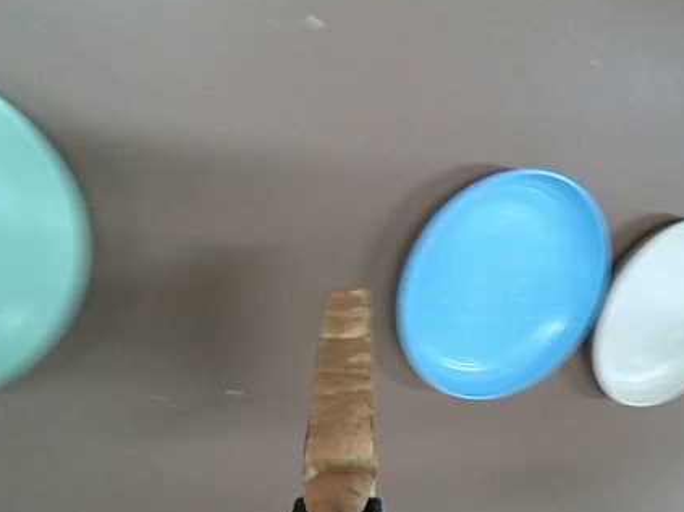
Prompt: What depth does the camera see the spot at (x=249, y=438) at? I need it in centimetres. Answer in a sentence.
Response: I'd estimate 48.2 cm.

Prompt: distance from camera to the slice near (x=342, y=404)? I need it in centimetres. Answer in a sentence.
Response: I'd say 16.7 cm.

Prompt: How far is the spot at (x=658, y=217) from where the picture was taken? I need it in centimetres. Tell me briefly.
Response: 56.5 cm, roughly.

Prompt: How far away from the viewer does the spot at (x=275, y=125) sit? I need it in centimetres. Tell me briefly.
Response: Close to 41.7 cm.

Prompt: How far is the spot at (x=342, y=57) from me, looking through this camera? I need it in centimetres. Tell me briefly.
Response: 41.9 cm or so.

